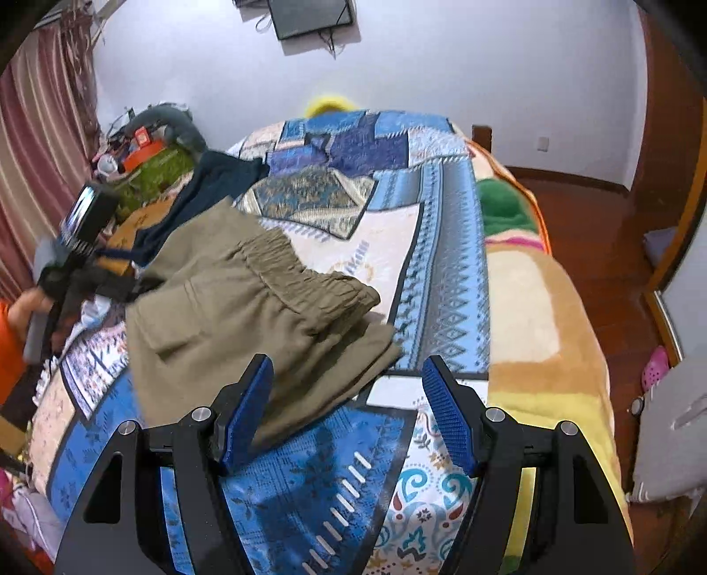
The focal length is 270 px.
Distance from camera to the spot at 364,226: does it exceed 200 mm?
yes
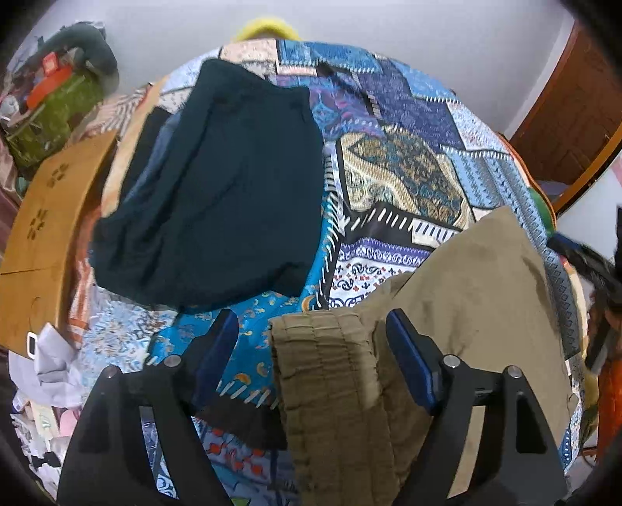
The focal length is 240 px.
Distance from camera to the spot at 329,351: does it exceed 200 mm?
no
